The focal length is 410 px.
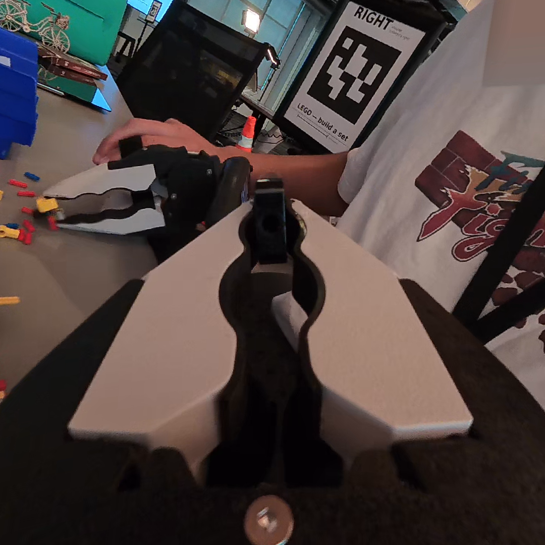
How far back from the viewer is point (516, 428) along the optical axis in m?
0.07

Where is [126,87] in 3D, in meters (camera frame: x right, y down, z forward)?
(-0.490, -0.627, 1.326)

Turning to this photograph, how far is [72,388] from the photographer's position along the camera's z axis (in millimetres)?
72

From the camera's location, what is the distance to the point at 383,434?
0.217ft

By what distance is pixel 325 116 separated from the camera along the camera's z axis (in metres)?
0.81

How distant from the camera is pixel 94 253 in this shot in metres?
0.39

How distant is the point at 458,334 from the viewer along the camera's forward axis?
0.08m

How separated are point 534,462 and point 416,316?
3.2 centimetres

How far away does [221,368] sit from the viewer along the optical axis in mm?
75

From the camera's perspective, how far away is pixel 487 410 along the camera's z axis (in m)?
0.07

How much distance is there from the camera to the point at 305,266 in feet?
0.34

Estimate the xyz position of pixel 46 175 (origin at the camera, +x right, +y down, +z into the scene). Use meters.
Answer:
(-0.261, -0.114, 0.465)

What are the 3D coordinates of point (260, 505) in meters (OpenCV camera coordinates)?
(-0.001, 0.029, 0.054)

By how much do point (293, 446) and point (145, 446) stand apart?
23.3 cm
